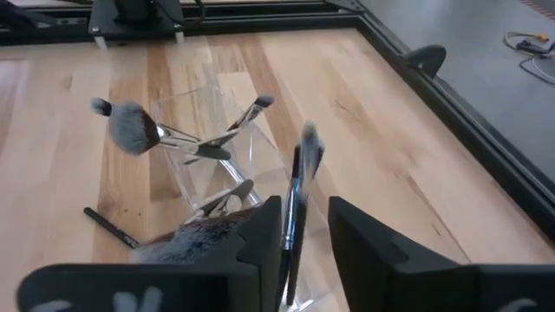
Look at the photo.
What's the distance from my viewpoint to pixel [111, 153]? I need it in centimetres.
27.5
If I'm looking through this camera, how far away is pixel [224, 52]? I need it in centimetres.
40.6
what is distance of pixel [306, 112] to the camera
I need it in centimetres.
34.3
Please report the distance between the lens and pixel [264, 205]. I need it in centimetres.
9.6
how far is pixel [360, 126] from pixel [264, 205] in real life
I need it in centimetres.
26.7
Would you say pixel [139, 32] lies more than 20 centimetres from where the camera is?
Yep.
